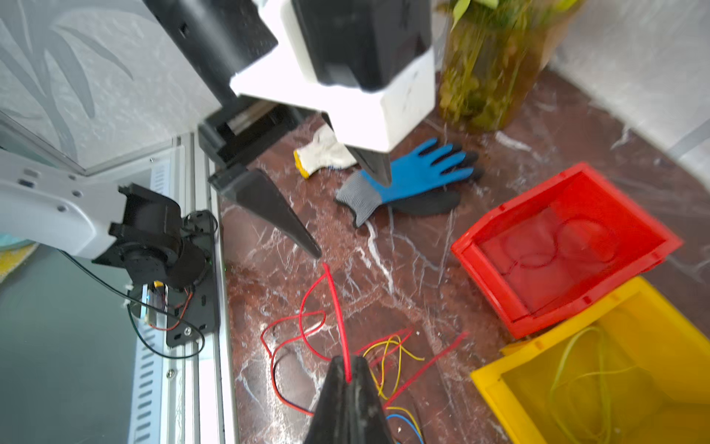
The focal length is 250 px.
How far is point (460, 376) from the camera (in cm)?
29.1
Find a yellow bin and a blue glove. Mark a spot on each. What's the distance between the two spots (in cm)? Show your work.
Yellow bin: pixel (610, 380), depth ~ 27.0 cm
Blue glove: pixel (420, 173), depth ~ 39.7 cm
Gap in the image plane ~ 28.8 cm
Depth gap = 39.7 - 27.0 = 12.7 cm
Total distance = sqrt(gap in the image plane**2 + depth gap**2) = sqrt(28.8**2 + 12.7**2) = 31.5 cm
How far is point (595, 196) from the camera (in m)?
0.302
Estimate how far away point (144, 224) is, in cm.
27.9
